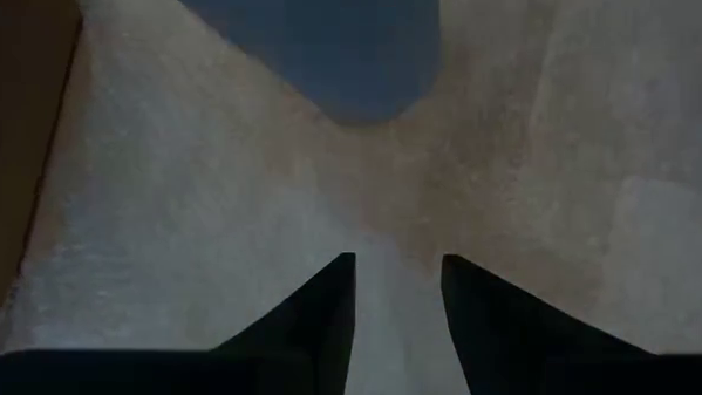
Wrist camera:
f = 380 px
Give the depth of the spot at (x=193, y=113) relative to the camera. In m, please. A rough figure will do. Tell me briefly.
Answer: Depth: 0.23 metres.
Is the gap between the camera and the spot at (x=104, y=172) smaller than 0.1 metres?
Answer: nope
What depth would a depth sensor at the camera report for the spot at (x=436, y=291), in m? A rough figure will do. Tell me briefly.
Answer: Maybe 0.18 metres.
